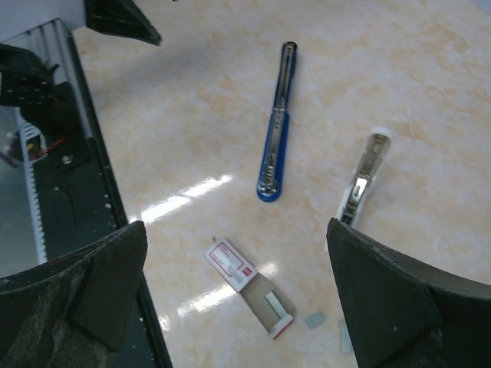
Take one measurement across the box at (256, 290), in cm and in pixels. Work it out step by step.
Actual size: about 13.9 cm
Edge pixels: (216, 242), (286, 326)
Size in the image = sqrt((286 - 216)^2 + (326 - 242)^2) = 109 px
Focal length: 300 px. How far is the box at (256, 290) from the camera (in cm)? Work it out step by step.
Distance from the camera = focal length * actual size / size in the image = 300 * 13.9 / 109 = 38.3 cm
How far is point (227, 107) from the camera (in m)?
0.52
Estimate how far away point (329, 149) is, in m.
0.46
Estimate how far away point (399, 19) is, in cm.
54.2
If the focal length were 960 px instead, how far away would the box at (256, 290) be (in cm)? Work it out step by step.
Distance from the camera = focal length * actual size / size in the image = 960 * 13.9 / 109 = 122.4 cm
